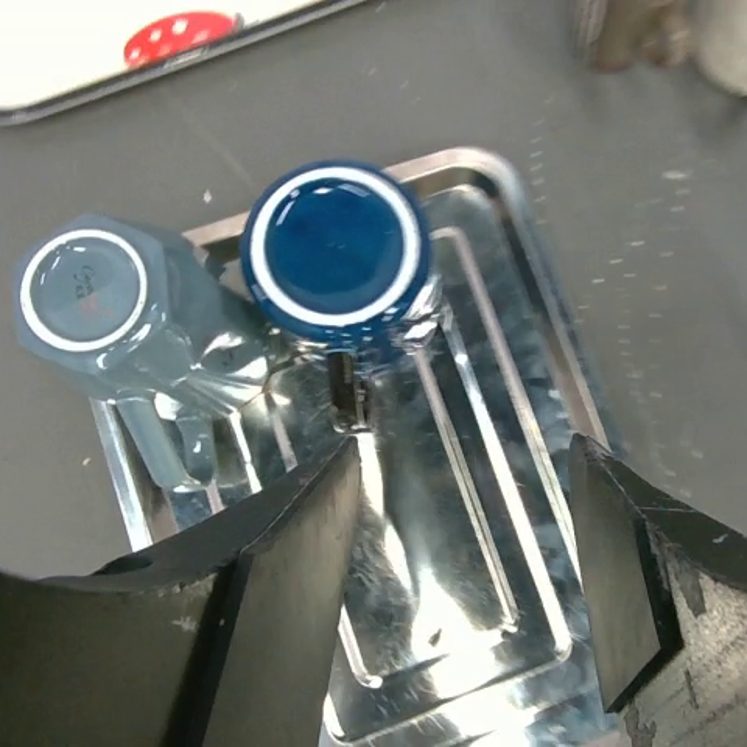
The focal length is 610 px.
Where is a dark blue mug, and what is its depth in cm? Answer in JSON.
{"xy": [336, 251], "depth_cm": 26.0}
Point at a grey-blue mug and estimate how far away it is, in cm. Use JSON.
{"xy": [84, 291], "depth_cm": 22.5}
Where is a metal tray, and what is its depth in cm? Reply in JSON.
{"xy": [473, 545], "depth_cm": 32.8}
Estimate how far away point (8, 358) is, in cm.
32.8
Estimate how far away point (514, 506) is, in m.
0.331
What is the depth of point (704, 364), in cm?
34.7
